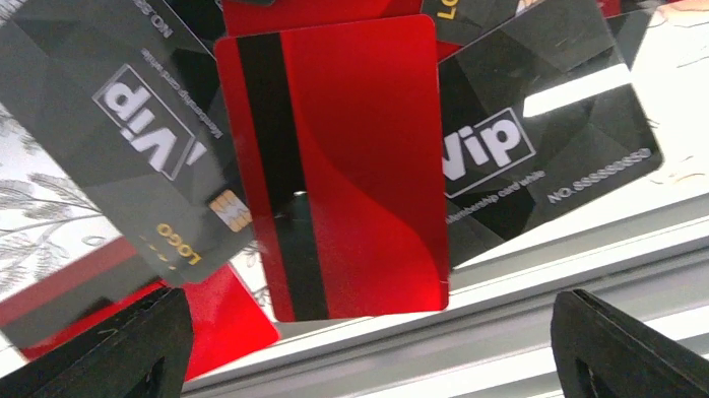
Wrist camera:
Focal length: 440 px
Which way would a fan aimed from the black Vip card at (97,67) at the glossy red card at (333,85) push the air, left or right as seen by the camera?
right

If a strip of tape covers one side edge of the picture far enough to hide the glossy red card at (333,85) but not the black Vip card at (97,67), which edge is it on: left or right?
right

